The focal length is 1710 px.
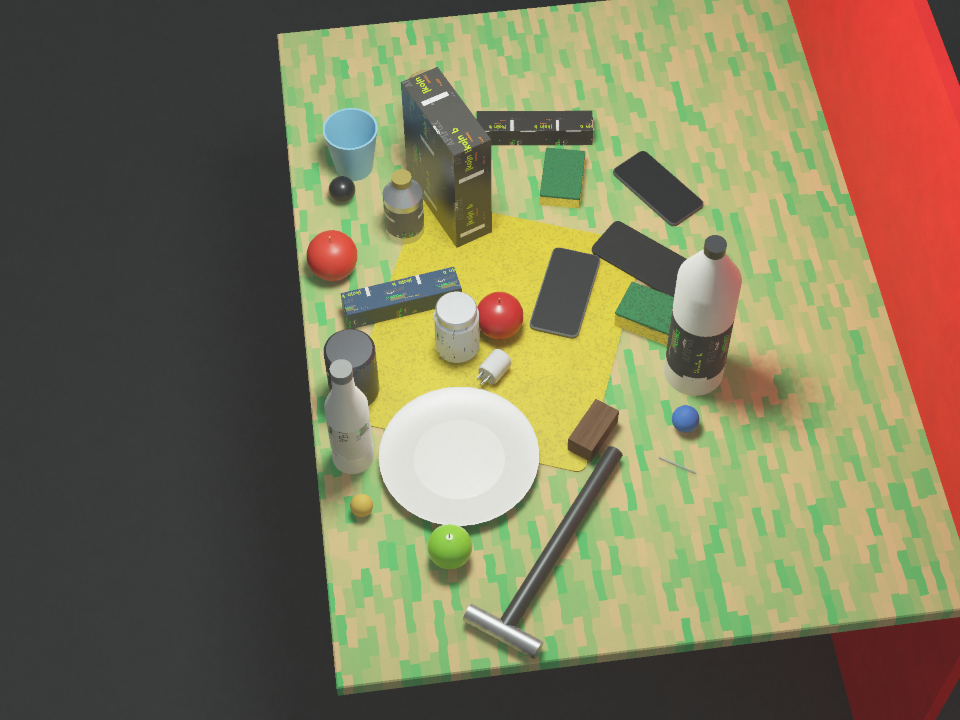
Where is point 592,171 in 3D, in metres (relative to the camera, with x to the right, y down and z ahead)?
(0.181, -0.303, 2.753)

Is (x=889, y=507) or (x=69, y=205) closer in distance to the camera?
(x=889, y=507)

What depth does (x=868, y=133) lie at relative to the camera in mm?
2587

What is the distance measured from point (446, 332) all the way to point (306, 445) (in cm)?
97.5

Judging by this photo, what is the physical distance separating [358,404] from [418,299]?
29.6cm

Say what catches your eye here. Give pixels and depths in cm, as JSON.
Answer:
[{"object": "ball", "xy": [361, 505], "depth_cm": 238.9}, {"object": "phone", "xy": [658, 188], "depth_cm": 272.3}]

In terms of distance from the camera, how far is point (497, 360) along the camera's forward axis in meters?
2.510

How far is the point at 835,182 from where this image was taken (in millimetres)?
2737

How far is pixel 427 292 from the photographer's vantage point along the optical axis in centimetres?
257.5

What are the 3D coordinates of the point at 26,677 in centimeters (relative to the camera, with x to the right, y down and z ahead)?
(-82.6, 57.9, 312.4)

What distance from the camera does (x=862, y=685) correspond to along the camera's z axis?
9.775ft

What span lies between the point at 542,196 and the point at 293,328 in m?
0.994

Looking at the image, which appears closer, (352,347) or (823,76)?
(352,347)

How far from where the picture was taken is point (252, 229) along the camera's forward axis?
12.088 feet

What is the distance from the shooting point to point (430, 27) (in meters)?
2.930

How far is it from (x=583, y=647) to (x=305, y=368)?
1.336m

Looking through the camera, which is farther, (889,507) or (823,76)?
(823,76)

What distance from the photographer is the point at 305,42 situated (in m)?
2.914
